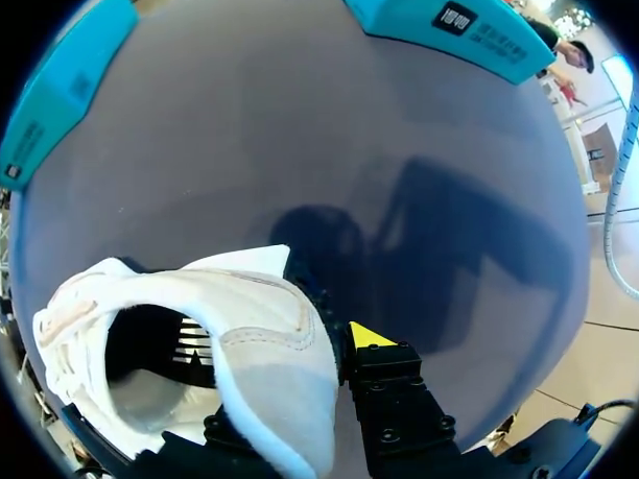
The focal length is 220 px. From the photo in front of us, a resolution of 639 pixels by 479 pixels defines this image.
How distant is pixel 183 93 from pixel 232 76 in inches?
2.10

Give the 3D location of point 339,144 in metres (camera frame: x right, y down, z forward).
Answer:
(0.016, -0.078, 0.167)

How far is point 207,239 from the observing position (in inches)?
5.96

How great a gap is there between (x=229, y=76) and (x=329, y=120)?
0.376 feet

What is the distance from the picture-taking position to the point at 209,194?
0.153 m

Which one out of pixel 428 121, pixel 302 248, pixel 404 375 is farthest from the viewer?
pixel 428 121

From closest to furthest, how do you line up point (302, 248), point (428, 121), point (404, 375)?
point (404, 375), point (302, 248), point (428, 121)

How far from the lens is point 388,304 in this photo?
165mm

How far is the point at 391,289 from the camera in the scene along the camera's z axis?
0.166m

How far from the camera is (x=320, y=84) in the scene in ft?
0.553

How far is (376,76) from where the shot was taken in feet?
0.579

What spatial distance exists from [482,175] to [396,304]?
0.171 meters

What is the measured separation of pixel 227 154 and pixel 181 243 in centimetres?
7.9

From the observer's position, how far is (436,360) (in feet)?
0.550

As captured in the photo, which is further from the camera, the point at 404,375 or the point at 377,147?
the point at 377,147

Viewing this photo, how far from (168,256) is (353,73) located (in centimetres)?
23.8

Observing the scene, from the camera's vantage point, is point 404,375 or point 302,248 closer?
point 404,375

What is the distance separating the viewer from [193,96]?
0.154 metres

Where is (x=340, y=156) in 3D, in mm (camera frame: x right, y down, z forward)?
(17, -67, 167)

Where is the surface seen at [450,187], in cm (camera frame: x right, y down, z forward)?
(12.4, -5.0, 17.8)

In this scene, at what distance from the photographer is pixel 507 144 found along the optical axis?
0.648 ft

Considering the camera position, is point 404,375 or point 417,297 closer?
point 404,375

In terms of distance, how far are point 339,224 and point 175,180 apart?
141 mm
